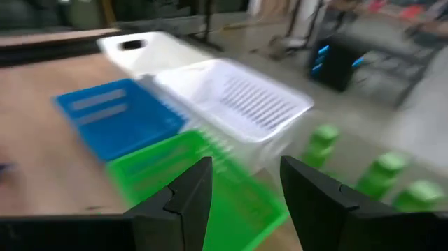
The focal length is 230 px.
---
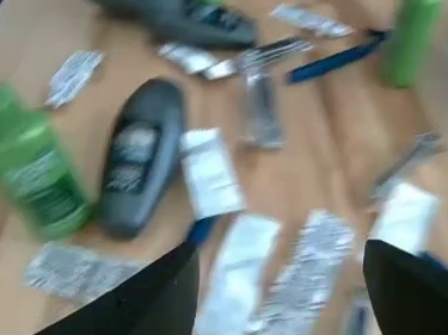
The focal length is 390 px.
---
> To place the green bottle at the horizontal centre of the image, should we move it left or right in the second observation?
right
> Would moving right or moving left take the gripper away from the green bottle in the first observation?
left
